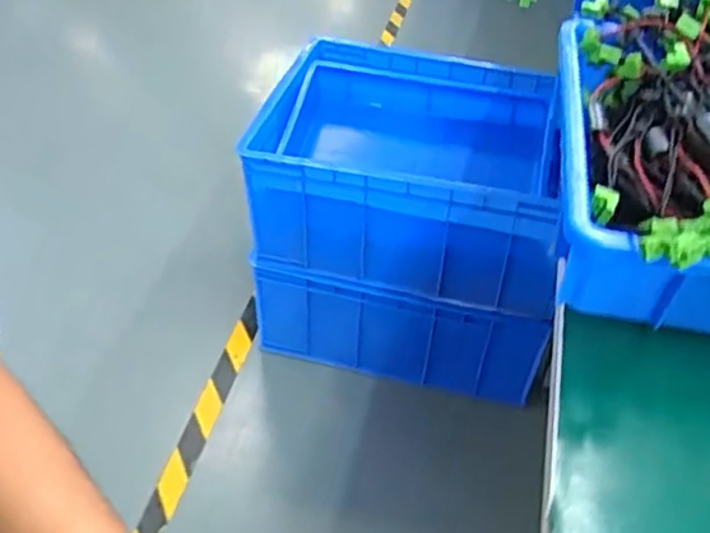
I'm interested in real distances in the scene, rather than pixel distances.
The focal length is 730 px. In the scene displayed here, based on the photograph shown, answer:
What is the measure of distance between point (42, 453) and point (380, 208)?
0.754 meters

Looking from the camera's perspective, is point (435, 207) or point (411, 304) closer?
point (435, 207)

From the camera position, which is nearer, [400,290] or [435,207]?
[435,207]

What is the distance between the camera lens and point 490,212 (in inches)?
41.00

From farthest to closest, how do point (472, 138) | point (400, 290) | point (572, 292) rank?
point (472, 138) → point (400, 290) → point (572, 292)

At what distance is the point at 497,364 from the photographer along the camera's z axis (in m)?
1.229

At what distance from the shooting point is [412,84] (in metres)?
1.248

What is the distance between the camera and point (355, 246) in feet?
3.744

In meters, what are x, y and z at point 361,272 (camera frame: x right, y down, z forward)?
(0.010, 0.009, 1.165)

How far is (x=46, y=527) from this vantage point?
1.201 ft

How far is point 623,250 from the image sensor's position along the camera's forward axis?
1.350 ft

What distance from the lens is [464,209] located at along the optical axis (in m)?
1.050

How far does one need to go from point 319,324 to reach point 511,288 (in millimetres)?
353

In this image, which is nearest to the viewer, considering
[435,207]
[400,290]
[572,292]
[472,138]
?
[572,292]

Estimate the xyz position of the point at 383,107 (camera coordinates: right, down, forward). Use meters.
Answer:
(0.050, -0.282, 1.290)

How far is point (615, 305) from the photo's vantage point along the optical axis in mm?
456

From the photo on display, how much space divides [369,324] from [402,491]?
27.9 centimetres

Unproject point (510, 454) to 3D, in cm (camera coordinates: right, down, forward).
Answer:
(25.7, 31.0, 119.2)

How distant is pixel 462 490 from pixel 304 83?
75.3cm

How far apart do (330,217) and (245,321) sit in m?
0.373

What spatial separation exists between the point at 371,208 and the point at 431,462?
0.435 meters

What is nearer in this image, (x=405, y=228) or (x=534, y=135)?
(x=405, y=228)

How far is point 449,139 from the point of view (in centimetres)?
129.6
